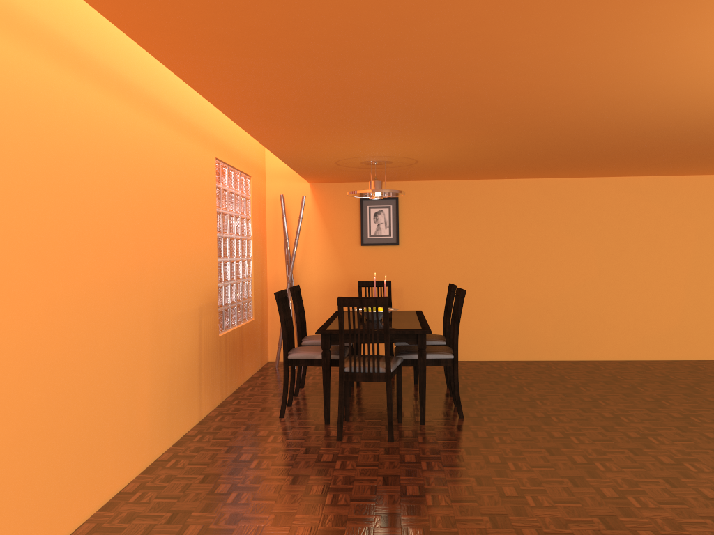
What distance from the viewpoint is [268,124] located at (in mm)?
3205

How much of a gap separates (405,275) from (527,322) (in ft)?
4.03

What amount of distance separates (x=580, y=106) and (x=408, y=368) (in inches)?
125

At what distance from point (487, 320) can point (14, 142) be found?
4.59m

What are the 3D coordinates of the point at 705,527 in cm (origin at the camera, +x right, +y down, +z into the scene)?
(130, 97, 230)

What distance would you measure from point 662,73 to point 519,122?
0.94 m

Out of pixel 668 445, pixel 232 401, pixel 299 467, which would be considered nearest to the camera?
pixel 299 467

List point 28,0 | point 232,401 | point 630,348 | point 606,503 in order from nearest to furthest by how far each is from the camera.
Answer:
point 28,0 → point 606,503 → point 232,401 → point 630,348

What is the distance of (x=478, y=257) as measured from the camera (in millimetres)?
5840

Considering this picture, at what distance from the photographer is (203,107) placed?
13.2ft

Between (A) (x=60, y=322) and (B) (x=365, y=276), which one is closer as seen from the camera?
(A) (x=60, y=322)

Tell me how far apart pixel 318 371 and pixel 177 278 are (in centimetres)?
223

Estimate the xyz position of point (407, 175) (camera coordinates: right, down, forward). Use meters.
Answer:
(0.45, -0.81, 5.46)

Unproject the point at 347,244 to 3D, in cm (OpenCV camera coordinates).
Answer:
(-9, -22, 591)

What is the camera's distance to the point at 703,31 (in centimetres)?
192

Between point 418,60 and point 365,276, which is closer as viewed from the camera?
point 418,60

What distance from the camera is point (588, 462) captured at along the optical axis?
9.94 ft

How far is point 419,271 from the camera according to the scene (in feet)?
19.3

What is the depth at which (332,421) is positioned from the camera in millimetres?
3816

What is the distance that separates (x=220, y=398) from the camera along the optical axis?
4.33 meters

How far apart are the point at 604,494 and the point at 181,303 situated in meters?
2.38

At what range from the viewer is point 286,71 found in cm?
228

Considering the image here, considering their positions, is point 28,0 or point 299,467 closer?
point 28,0
